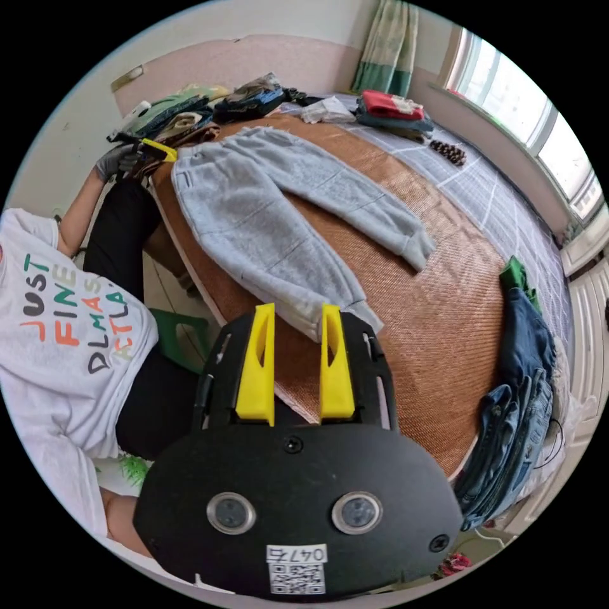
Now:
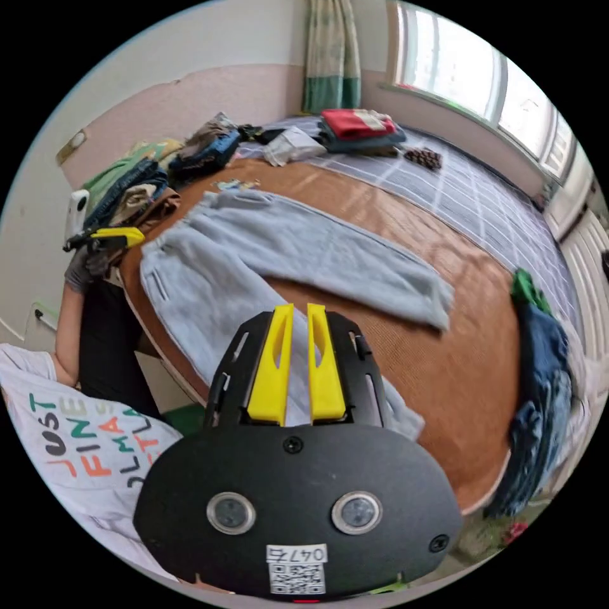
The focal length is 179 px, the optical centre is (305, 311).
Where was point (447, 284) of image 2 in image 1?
[431, 236]
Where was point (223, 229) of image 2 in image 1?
[249, 152]
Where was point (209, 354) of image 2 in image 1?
[210, 222]
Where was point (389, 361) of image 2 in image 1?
[357, 263]
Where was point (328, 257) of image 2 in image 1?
[327, 186]
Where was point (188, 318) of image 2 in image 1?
[202, 200]
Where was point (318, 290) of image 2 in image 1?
[310, 202]
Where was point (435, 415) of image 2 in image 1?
[395, 331]
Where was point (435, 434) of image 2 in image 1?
[392, 351]
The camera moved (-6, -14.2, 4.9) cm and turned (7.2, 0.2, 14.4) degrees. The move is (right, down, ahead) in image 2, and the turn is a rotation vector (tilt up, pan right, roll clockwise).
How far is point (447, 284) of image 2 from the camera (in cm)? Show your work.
Same point in image 1: (431, 236)
Lens distortion: too large to triangulate
Estimated depth: about 30.9 cm
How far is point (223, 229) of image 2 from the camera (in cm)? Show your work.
Same point in image 1: (249, 152)
Lens distortion: too large to triangulate
Estimated depth: about 34.0 cm
